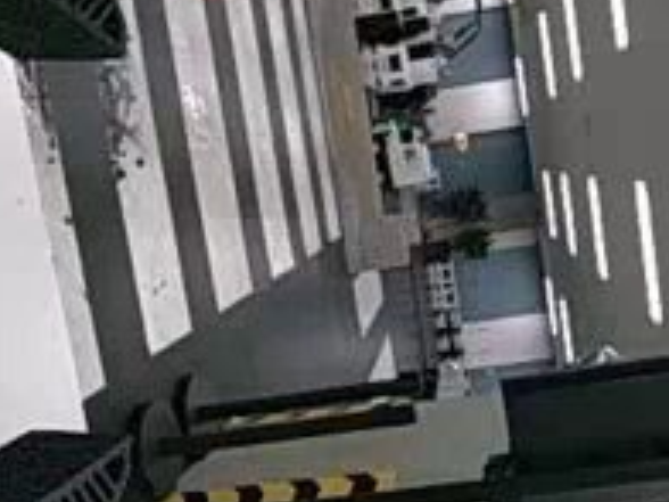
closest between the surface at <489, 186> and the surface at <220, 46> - the surface at <220, 46>
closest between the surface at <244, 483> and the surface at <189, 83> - the surface at <244, 483>
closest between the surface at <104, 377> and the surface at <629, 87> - the surface at <104, 377>
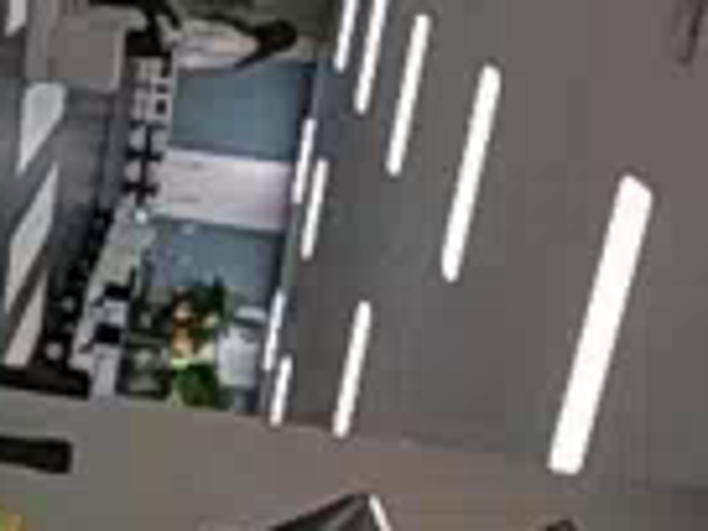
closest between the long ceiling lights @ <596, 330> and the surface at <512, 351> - the long ceiling lights @ <596, 330>
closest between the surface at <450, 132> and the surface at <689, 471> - the surface at <689, 471>
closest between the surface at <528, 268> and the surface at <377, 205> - the surface at <528, 268>
